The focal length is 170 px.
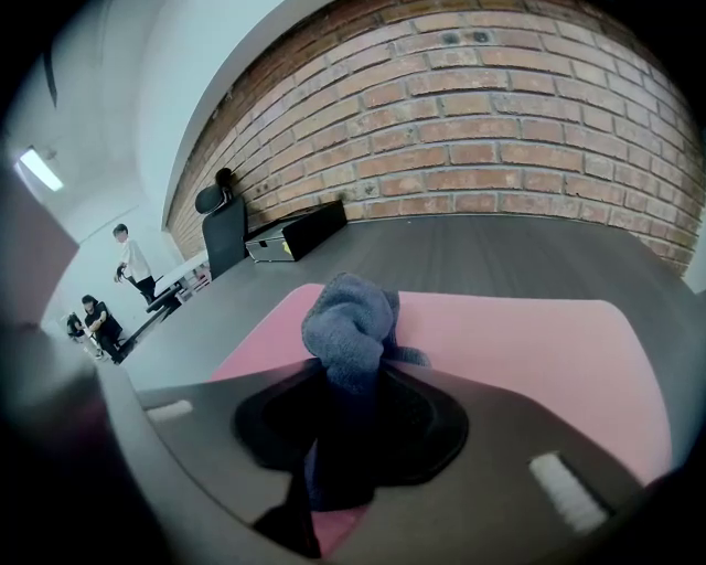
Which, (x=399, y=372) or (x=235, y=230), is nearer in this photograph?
(x=399, y=372)

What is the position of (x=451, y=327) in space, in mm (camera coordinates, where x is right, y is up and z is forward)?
(90, -45, 136)

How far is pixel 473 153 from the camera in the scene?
27.8 centimetres

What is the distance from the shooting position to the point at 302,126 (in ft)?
1.31

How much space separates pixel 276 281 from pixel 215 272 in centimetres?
82.0

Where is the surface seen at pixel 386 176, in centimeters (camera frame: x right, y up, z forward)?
(9.0, 27.5, 40.2)

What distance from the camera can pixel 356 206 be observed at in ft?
1.62

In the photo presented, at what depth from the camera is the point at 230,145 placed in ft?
1.77

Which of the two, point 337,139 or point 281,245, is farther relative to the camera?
point 337,139

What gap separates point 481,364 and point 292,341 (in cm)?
17.8

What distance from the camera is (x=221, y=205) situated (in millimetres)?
665

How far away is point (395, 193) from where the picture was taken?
0.42 m

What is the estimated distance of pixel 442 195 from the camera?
0.37 m

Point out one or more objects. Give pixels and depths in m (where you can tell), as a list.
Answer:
- cloth [351,322]: 0.100 m
- brick wall [530,144]
- person [127,259]

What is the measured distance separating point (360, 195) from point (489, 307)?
44.5 centimetres

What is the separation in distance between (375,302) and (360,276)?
139 mm

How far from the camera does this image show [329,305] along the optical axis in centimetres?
11.0

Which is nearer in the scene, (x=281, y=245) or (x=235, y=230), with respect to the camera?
(x=281, y=245)
